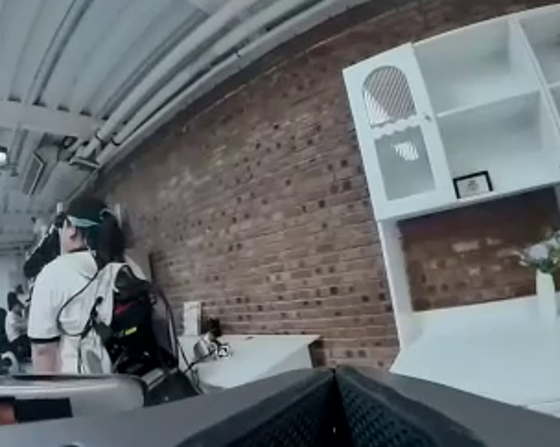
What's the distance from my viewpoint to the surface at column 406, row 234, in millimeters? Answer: 1176 millimeters
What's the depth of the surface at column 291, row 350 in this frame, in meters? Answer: 1.279 meters
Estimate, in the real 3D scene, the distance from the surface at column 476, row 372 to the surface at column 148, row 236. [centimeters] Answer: 254.4 centimeters
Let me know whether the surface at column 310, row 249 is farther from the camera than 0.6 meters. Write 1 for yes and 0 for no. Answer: 1
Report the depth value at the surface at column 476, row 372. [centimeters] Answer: 60.3 centimeters
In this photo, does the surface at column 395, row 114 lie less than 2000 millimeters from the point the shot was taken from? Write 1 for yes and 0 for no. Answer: 1
